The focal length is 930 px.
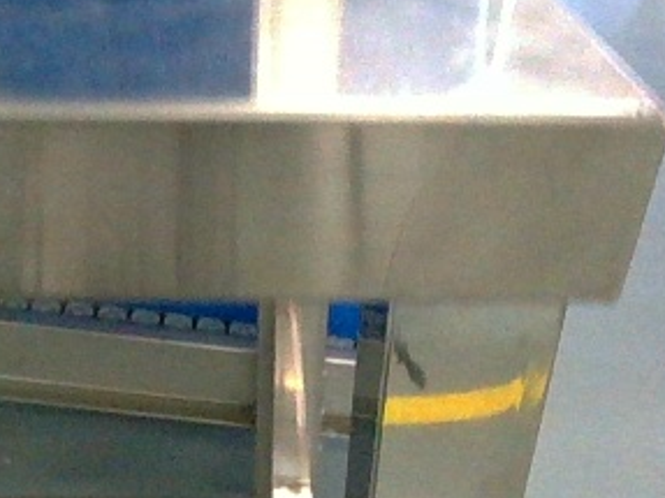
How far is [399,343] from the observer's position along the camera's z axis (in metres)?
0.20

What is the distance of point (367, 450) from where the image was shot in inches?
9.00

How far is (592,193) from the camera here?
0.589 feet

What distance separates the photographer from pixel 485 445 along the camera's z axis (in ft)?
0.71

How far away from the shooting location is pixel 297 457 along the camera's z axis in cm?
87.4

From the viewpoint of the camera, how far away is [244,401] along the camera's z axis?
996 mm

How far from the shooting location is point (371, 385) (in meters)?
0.22

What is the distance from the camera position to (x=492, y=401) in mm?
211
